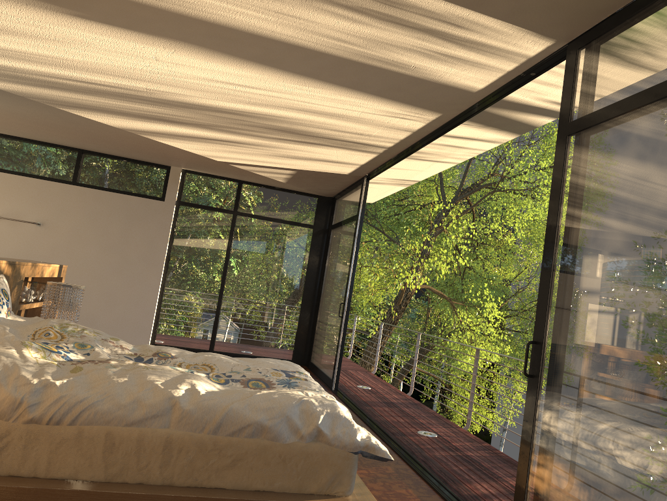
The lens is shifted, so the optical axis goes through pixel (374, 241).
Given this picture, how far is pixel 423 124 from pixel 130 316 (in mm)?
5192

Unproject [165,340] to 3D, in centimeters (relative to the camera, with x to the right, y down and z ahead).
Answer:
(-284, 134, 784)

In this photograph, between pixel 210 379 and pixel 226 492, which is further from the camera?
pixel 210 379

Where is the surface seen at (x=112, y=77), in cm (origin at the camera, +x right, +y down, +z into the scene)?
(-153, -96, 337)

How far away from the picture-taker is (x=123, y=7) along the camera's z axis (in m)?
2.49

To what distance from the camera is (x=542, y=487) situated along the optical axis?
2472 millimetres

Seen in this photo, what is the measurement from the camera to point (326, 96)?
147 inches

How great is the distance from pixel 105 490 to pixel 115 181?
6476 millimetres

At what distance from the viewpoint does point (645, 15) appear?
2.35 metres

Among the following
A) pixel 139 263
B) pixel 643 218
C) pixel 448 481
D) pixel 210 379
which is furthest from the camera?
pixel 139 263

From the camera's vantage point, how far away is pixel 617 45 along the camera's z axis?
8.18ft

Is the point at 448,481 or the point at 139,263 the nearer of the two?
the point at 448,481

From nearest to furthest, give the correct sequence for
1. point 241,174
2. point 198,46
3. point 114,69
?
1. point 198,46
2. point 114,69
3. point 241,174

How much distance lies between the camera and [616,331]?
7.21 feet

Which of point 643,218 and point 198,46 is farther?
point 198,46

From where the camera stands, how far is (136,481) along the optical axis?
2.15 m

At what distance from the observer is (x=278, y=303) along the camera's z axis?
8.28m

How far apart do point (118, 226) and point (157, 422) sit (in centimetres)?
609

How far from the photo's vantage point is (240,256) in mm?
8173

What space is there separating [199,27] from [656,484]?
8.61 feet

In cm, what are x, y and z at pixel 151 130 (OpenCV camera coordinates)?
(-177, -89, 459)

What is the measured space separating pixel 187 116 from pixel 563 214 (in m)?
2.82

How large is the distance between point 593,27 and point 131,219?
664 centimetres
